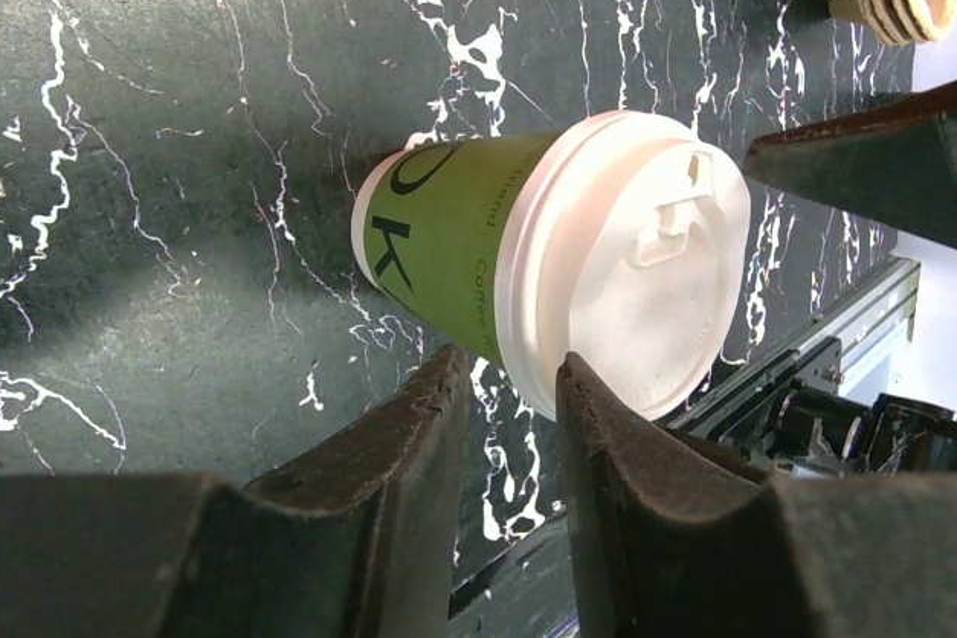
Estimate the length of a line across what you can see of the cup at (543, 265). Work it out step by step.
Actual span ≈ 13.2 cm
Edges: (359, 265), (742, 265)
Span in pixels = 742 − 359 = 383 px
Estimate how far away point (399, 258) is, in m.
0.212
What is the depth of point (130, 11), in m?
0.183
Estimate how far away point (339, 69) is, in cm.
22.8
